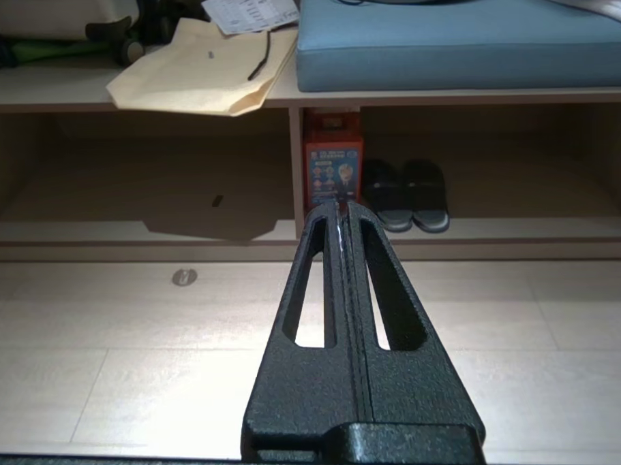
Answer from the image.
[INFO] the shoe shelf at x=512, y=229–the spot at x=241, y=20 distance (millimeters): 827
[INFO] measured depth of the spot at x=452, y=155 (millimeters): 1280
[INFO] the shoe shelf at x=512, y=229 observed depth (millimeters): 1061
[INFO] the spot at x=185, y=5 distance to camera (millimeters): 1074
